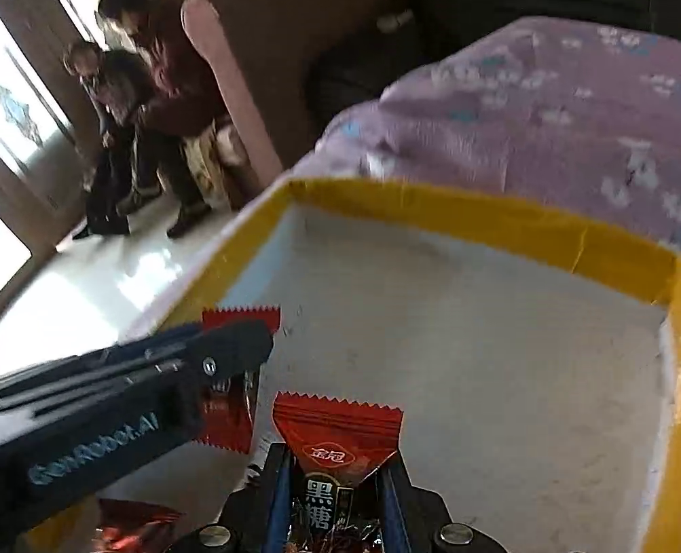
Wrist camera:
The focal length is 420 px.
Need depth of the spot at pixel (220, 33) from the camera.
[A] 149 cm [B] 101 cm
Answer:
[B]
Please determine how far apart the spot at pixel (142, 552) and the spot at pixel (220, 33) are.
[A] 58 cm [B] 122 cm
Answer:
[B]
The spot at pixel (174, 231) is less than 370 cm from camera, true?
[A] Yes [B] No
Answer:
[A]
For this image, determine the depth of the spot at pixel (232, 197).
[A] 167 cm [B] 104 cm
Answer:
[A]
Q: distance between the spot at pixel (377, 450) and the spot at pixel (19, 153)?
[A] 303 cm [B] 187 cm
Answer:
[A]
